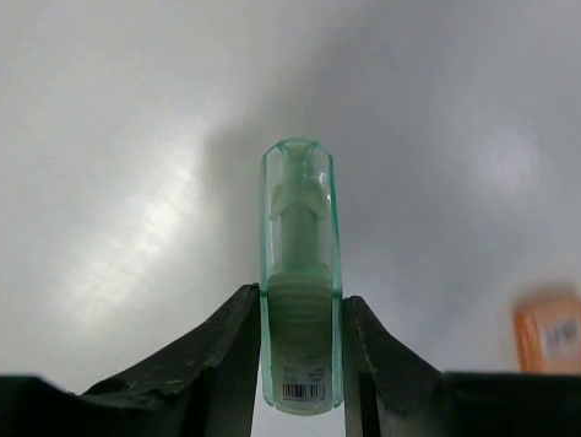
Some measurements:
> Need depth of the point at (345, 237) from the camera. Answer in mm. Reply in plain English.
It's 183mm away.
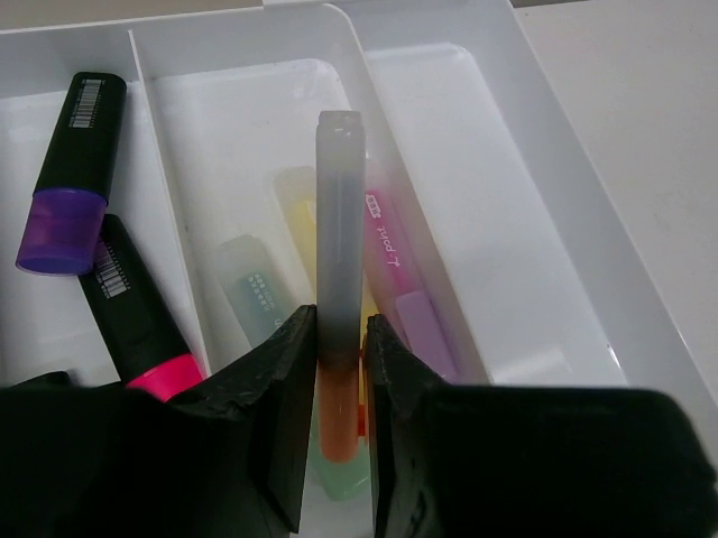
> Need depth of the point at (166, 43) from the camera. Answer in mm. Reply in plain English.
It's 208mm away.
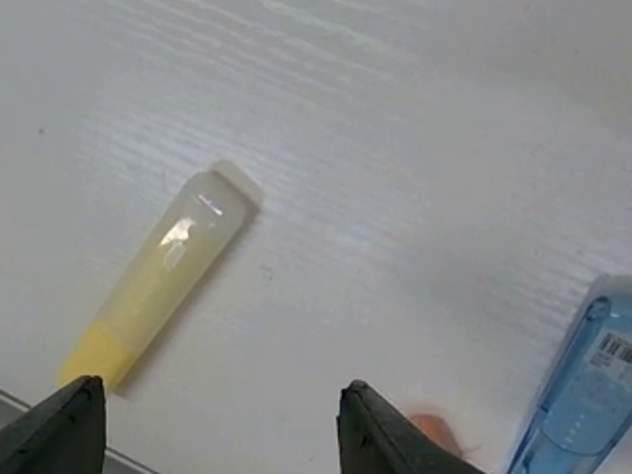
> Need depth of the point at (137, 243) from the camera. Answer in mm. Reply in plain English.
It's 276mm away.
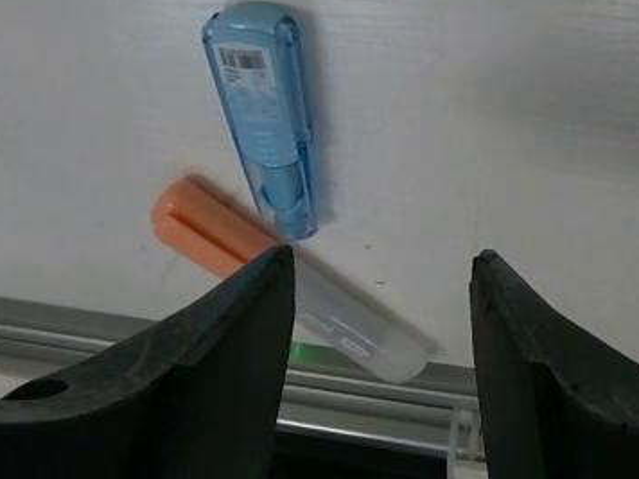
> Need depth of the point at (323, 460) from the camera. Answer in mm. Reply in plain English.
It's 363mm away.
